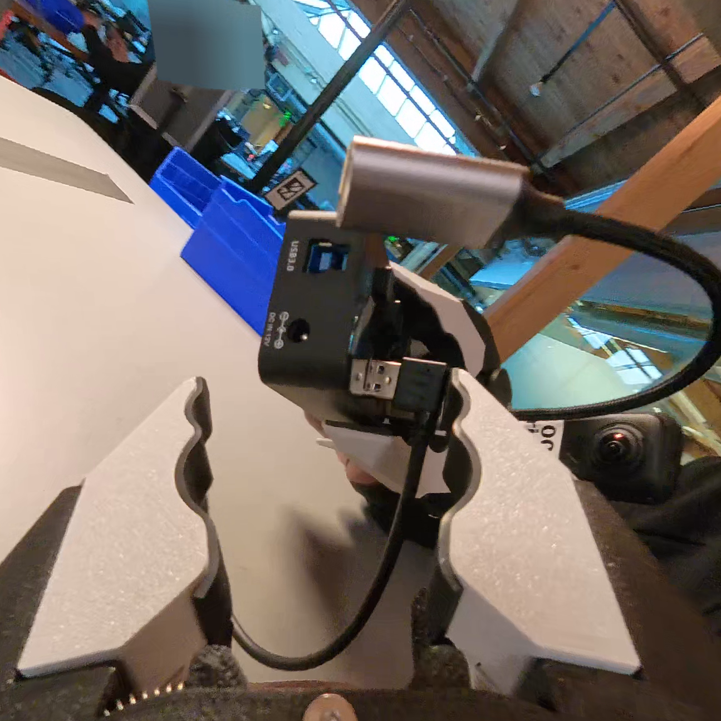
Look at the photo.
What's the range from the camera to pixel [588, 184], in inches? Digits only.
210.4
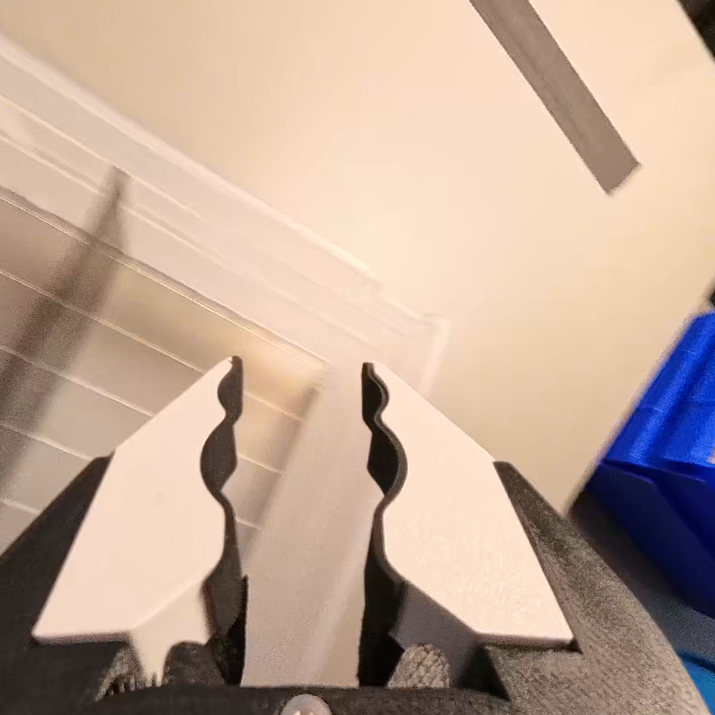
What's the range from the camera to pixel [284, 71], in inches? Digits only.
11.9
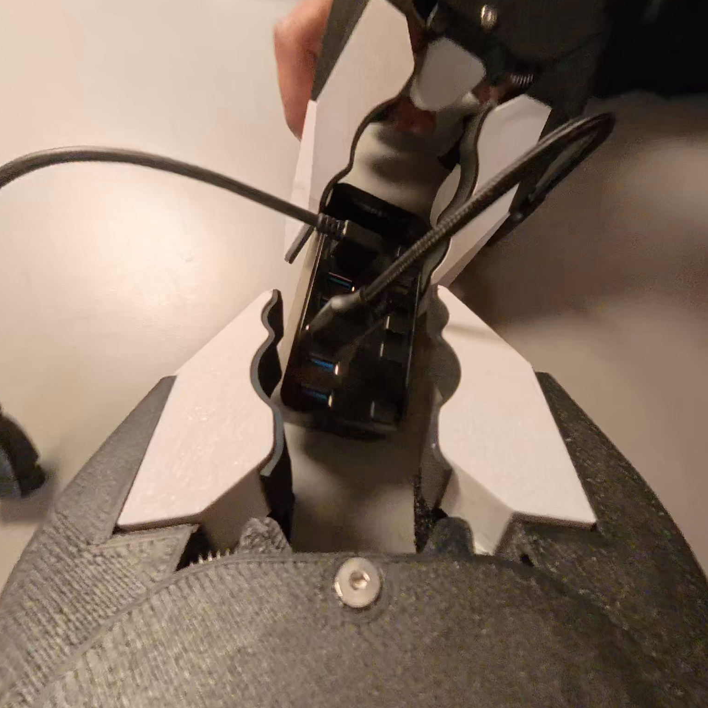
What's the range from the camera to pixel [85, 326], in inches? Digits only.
6.7
